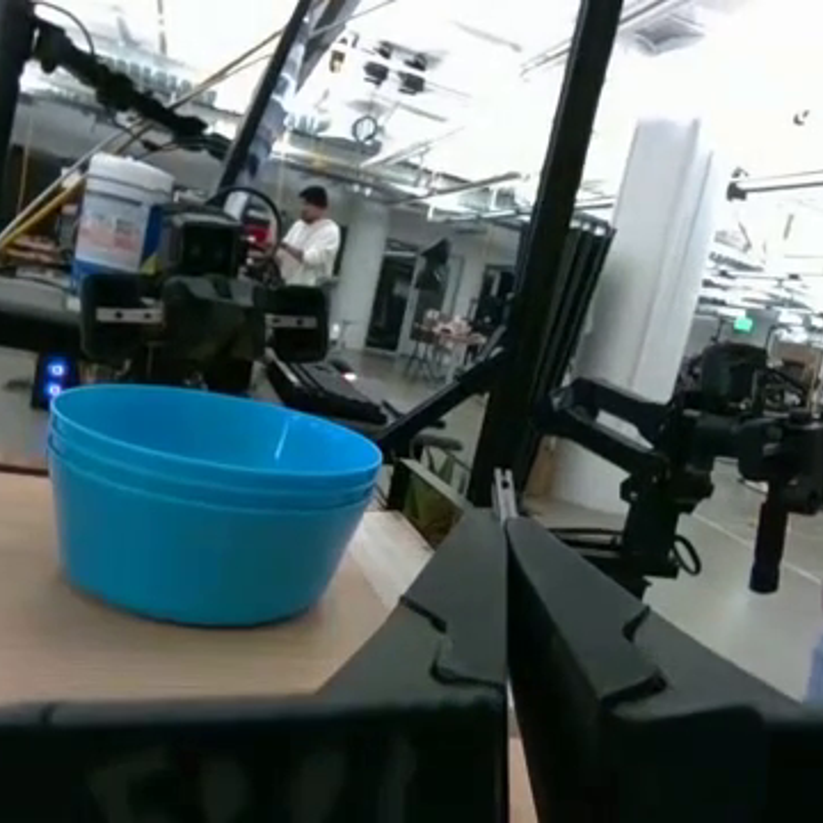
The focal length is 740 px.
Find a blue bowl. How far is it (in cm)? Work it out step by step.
Location: (195, 563)
Opposite edges: (58, 528), (333, 573)
Size in pixels = sqrt((333 - 58)^2 + (573 - 528)^2) = 279 px
Real size ≈ 10.1 cm
Depth = focal length * real size / size in pixels = 740 * 10.1 / 279 = 26.8 cm
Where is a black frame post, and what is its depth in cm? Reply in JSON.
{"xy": [556, 209], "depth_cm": 79.7}
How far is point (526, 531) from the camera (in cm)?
9.7
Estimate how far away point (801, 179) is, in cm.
417.6
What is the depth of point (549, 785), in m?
0.077
